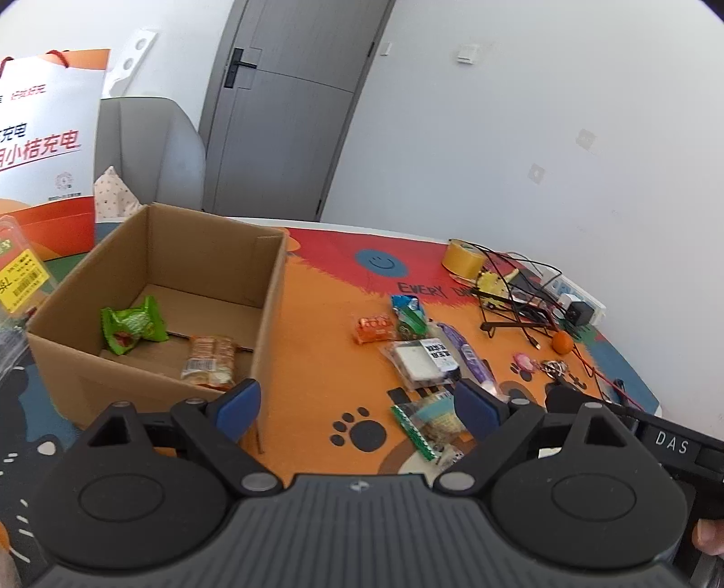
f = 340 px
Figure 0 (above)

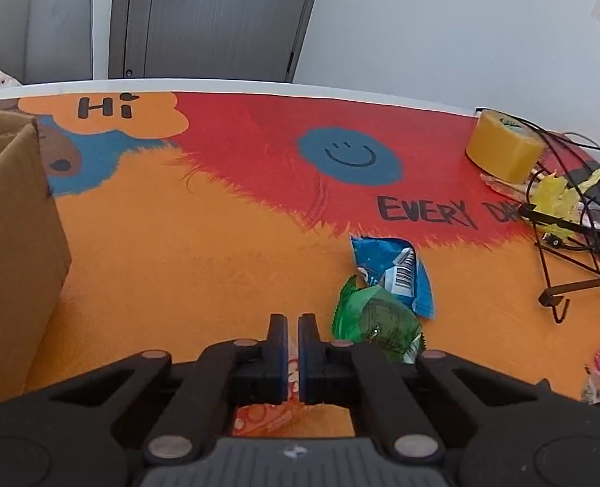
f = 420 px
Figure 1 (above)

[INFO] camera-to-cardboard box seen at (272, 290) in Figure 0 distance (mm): 237
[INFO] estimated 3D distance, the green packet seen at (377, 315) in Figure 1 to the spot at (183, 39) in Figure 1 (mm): 1778
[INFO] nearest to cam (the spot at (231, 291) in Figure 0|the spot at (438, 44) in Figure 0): spot at (231, 291) in Figure 0
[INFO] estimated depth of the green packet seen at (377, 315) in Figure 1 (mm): 190
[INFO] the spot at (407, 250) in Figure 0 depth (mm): 656
